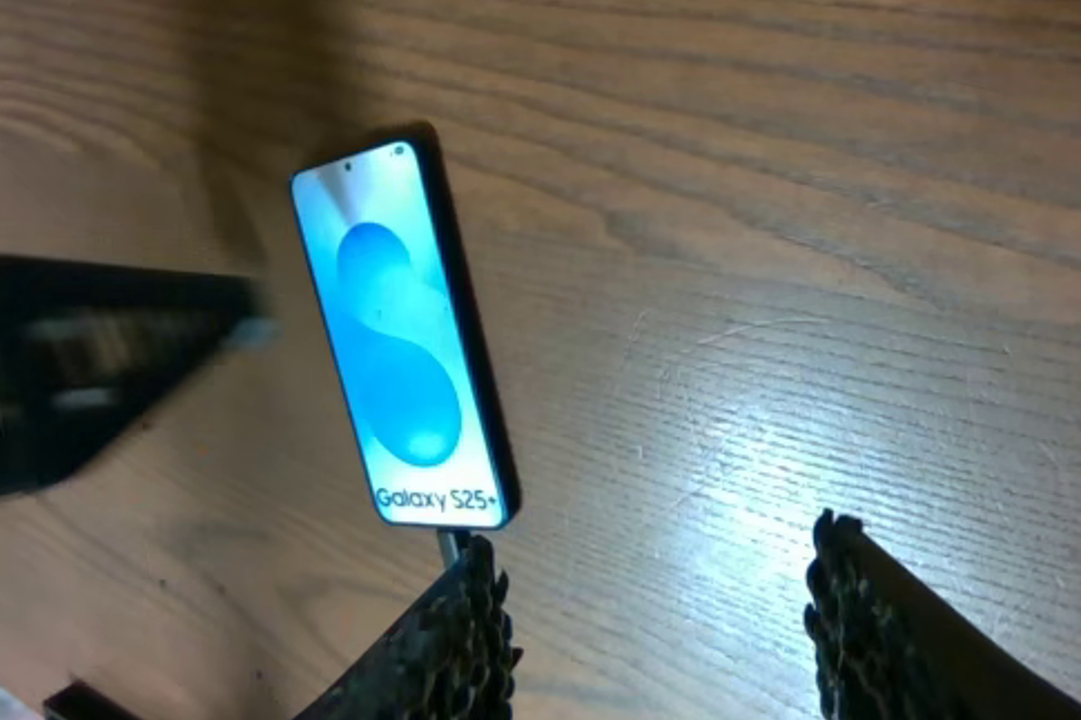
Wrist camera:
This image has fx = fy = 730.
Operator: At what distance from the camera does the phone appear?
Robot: ~27.7 cm
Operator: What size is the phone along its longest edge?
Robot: ~15.5 cm
